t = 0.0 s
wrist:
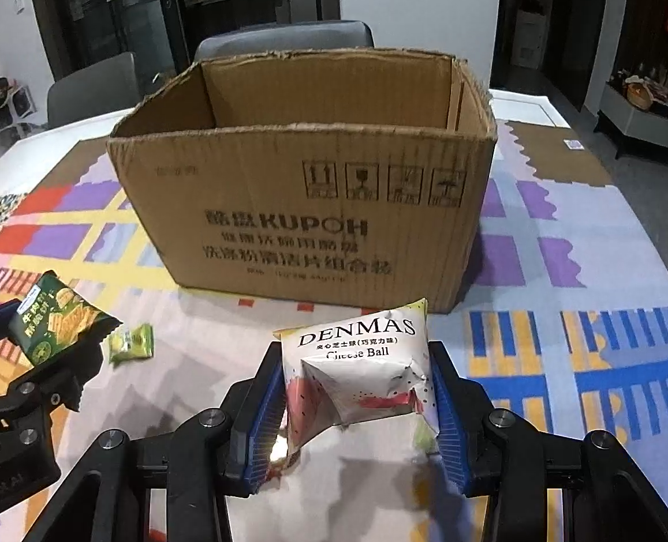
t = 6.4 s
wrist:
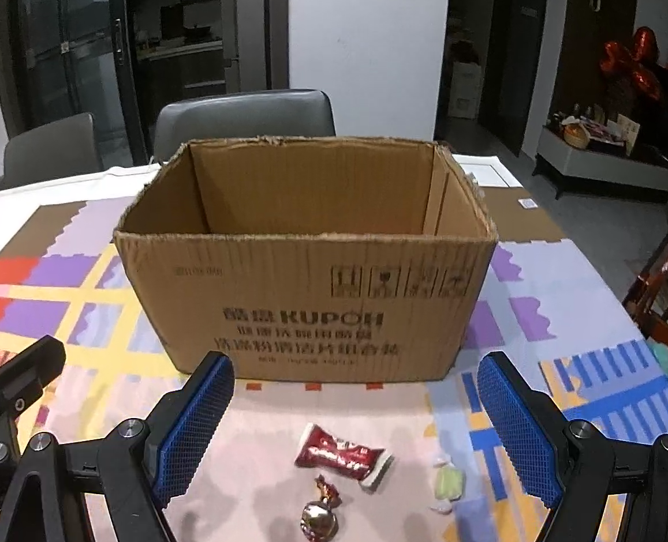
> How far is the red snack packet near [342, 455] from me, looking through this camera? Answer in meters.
about 0.222 m
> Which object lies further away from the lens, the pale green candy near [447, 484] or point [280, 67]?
point [280, 67]
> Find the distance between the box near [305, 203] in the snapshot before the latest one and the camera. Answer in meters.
about 0.193 m
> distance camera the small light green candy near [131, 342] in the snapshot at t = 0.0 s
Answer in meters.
about 0.253 m
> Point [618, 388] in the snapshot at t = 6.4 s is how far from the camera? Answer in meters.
about 0.253 m
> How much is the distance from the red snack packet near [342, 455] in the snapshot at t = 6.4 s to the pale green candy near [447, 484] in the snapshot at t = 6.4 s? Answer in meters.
about 0.077 m
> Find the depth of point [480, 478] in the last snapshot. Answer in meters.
about 0.216 m
